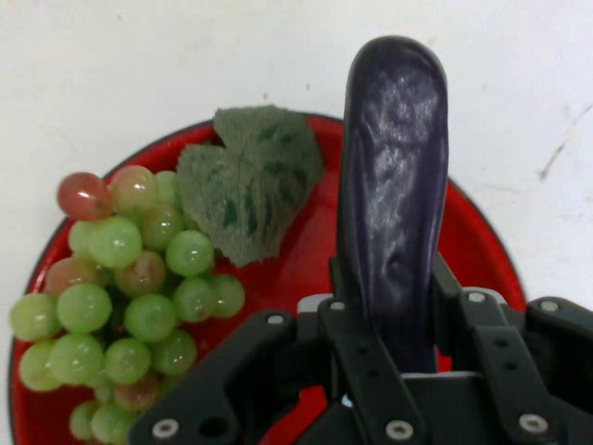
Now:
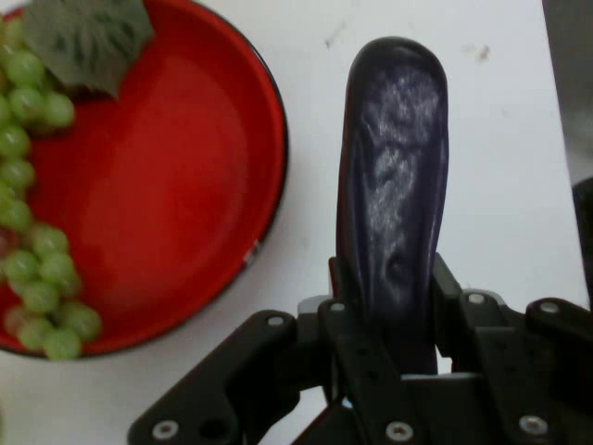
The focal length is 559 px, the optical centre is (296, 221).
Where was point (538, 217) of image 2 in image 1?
out of view
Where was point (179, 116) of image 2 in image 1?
hidden
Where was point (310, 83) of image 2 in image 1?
[527, 227]
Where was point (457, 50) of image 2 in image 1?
out of view
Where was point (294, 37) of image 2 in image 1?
[496, 164]
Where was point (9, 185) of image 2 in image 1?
hidden
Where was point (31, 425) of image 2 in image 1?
out of view
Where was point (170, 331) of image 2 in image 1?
out of view
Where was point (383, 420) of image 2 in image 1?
on the gripper
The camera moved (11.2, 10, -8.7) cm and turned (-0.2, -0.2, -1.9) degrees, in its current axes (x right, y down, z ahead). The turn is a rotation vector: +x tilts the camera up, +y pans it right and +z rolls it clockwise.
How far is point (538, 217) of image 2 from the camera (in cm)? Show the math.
In image 1: out of view, so can't triangulate
Depth by eye ≈ 35.1 cm
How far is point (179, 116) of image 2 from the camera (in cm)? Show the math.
In image 1: hidden, so can't triangulate
Depth by eye ≈ 37.6 cm
